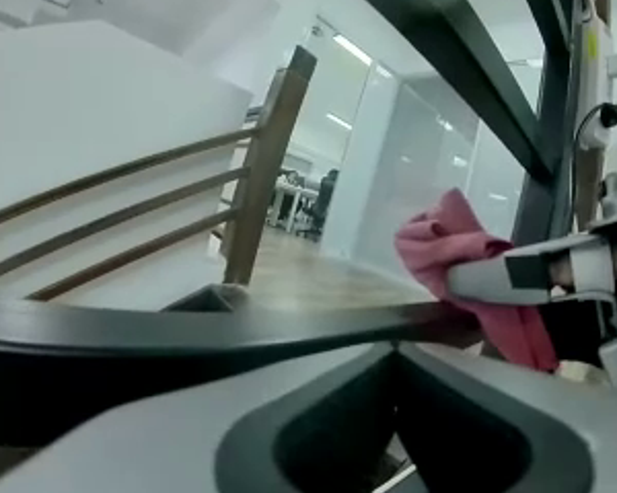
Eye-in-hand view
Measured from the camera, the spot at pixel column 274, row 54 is 227 centimeters away.
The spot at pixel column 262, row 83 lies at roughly 229 centimeters from the camera.
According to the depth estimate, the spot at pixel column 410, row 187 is 286 centimeters from the camera.
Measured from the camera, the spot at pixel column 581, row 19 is 24 centimeters away.
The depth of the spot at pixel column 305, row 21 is 233 centimeters.
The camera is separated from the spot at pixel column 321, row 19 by 249 centimeters.
